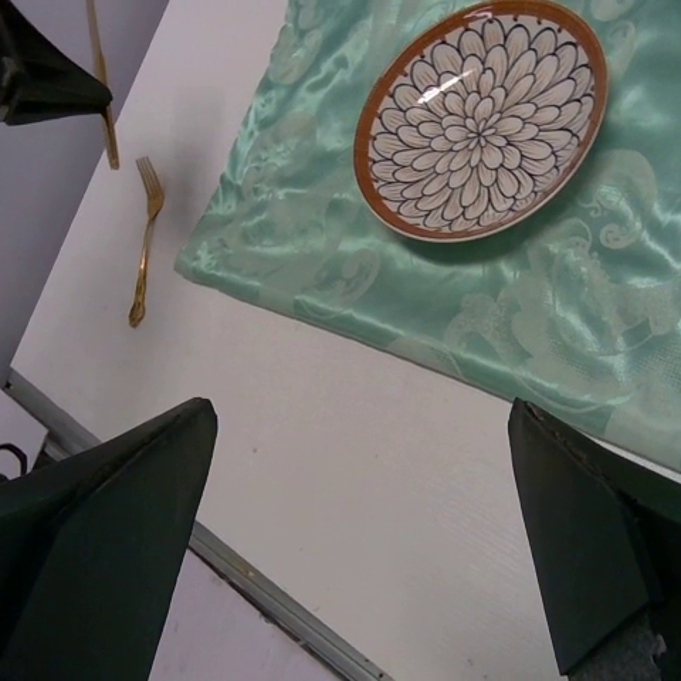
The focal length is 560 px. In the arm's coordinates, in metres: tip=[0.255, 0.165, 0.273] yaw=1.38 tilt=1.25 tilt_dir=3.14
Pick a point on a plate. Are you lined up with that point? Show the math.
Plate: pixel (480, 121)
Going straight down, the gripper lands at: (568, 479)
Gap right in the image: about -0.040 m
Gap up in the image: about 0.285 m
Image right, in the arm's axes = (cos(yaw), sin(yaw)) = (cos(1.38), sin(1.38)) = (0.190, 0.982)
Image up, in the arm's axes = (-sin(yaw), cos(yaw)) = (-0.982, 0.190)
Move = gap right * image right + gap up * image up = -0.040 * (0.190, 0.982) + 0.285 * (-0.982, 0.190) = (-0.287, 0.015) m
New position = tip + move = (0.255, 0.165) + (-0.287, 0.015) = (-0.032, 0.180) m
Length of the move = sqrt((-0.287)^2 + 0.015^2) = 0.287 m
Lined up (within 0.02 m)? 0.287 >= 0.02, so no
